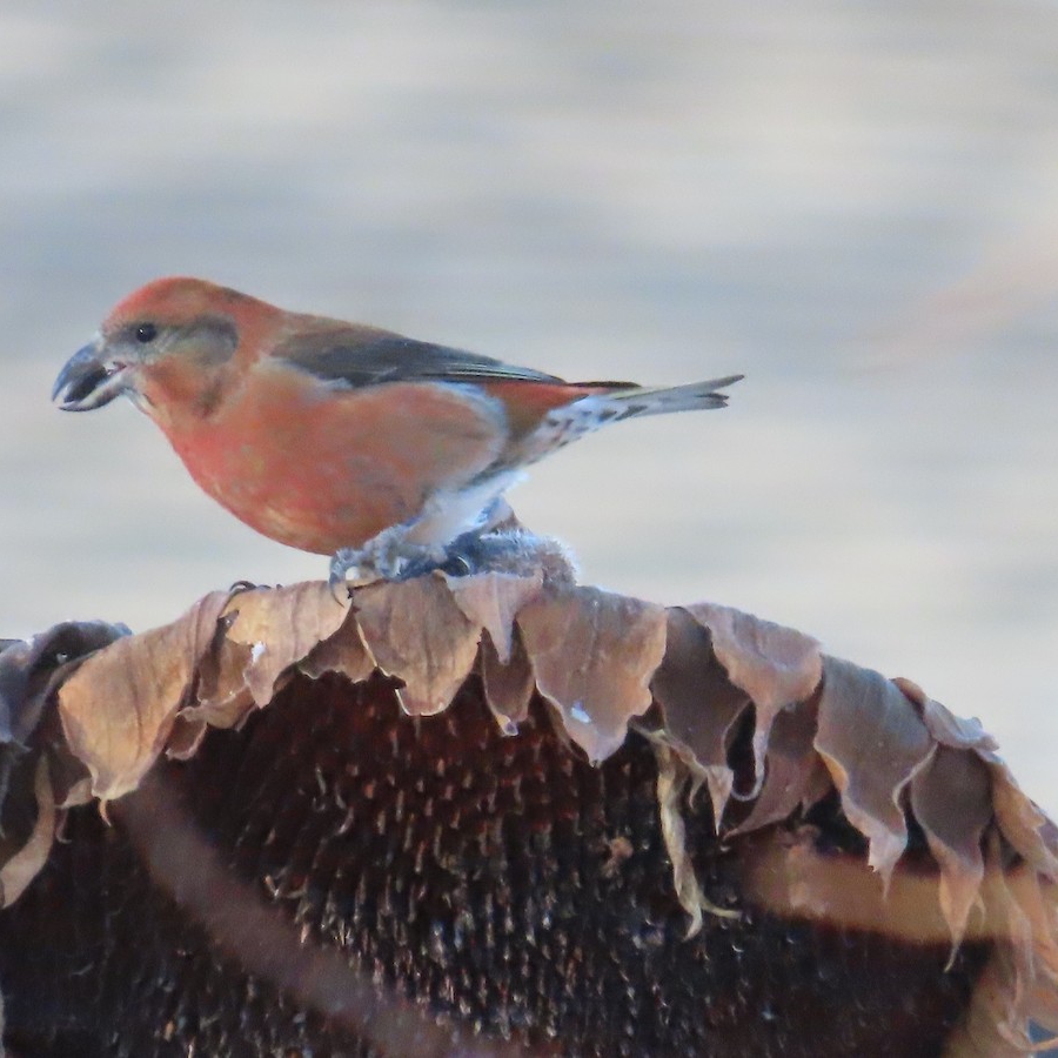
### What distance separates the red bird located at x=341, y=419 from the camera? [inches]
24.3

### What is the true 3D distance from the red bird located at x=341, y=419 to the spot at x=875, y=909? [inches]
8.0

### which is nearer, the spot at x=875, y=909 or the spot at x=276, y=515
spot at x=875, y=909

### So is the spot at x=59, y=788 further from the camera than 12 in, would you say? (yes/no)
yes

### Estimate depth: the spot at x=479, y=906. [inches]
18.5

